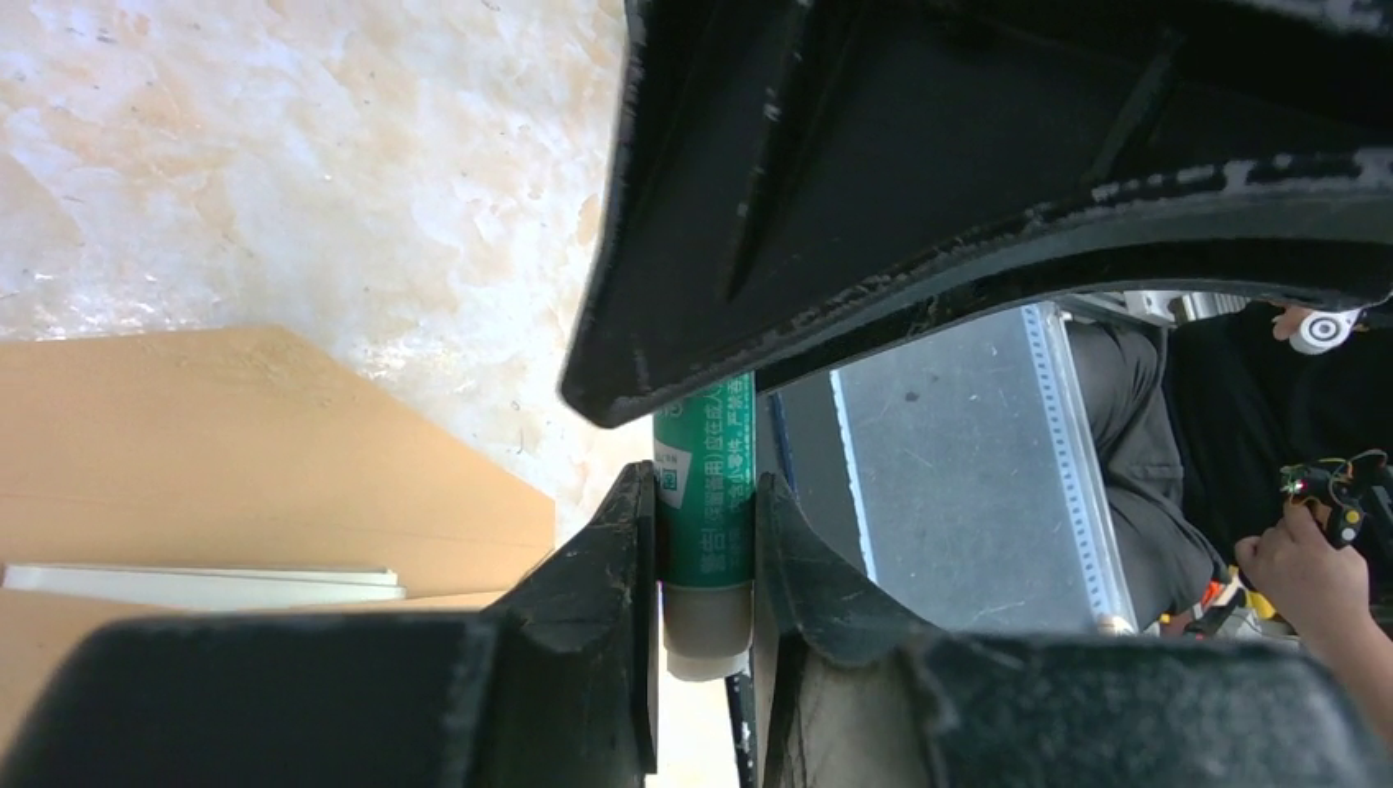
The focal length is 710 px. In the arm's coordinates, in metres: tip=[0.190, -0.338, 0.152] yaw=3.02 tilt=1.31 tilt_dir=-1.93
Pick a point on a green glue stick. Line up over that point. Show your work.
Green glue stick: pixel (708, 468)
Spot straight below the gripper: (441, 553)
Gap right in the picture: about -0.016 m (measured in the arm's xy plane; from this camera angle, the point appears right of the landing spot)
Gap up in the picture: about -0.003 m
Picture right, in the arm's axes = (cos(yaw), sin(yaw)) = (cos(3.02), sin(3.02)) = (-0.993, 0.121)
Picture up, in the arm's axes = (-sin(yaw), cos(yaw)) = (-0.121, -0.993)
Move = gap right * picture right + gap up * picture up = -0.016 * (-0.993, 0.121) + (-0.003) * (-0.121, -0.993) = (0.016, 0.001) m
New position = tip + move = (0.190, -0.338) + (0.016, 0.001) = (0.206, -0.337) m
Length of the move = sqrt(0.016^2 + 0.001^2) = 0.016 m
Lined up to begin with (within 0.02 m)? 0.016 < 0.02, so yes
